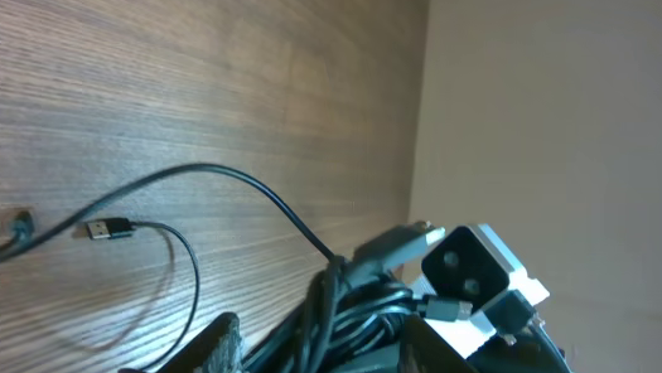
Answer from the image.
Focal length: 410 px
How far is the wall at x=576, y=111 from where the picture was taken? Use a full sentence.
Answer:
The photo places the wall at x=576, y=111 at a depth of 720 millimetres.
Pixel x=477, y=168 — depth? Use a full sentence.
Answer:
The scene depth at pixel x=477, y=168 is 802 millimetres.
Is pixel x=218, y=202 nearer to the camera than pixel x=566, y=309, or the other way round? Use a full sentence.
Answer:
Of the two, pixel x=566, y=309 and pixel x=218, y=202, the one nearest the camera is pixel x=218, y=202.
